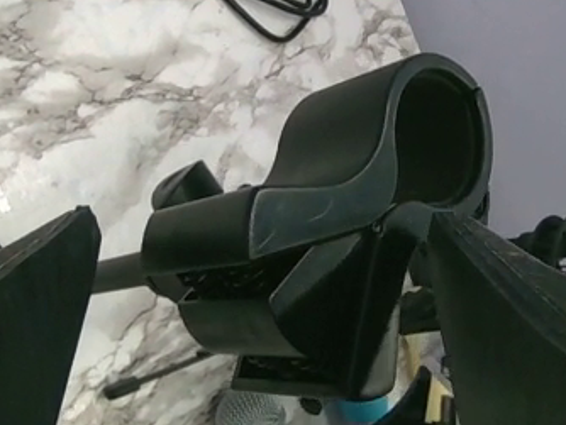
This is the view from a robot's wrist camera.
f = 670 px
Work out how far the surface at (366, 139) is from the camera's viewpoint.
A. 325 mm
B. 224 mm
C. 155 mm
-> C
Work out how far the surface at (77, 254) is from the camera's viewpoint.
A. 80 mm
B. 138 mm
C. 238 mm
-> B
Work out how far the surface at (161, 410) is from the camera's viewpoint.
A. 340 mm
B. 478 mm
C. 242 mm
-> B
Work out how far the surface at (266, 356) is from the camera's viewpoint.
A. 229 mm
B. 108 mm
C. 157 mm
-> C
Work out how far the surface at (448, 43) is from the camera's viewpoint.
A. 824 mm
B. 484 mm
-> A
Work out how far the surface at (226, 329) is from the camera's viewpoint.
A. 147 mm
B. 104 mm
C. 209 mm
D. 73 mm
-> A
